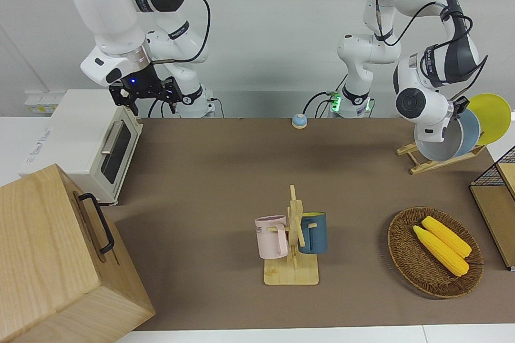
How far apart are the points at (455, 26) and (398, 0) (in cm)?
18.4
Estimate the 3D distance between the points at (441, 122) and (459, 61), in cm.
17.5
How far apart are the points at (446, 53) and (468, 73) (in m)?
0.07
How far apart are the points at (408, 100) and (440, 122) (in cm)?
15.0
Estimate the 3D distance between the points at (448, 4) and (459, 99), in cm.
27.9
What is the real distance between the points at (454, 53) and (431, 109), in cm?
12.8
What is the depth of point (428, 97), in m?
0.69
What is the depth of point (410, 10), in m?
0.78
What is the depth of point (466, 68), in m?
0.66
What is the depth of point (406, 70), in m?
0.73
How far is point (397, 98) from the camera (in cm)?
71.8
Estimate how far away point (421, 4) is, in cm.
74.4
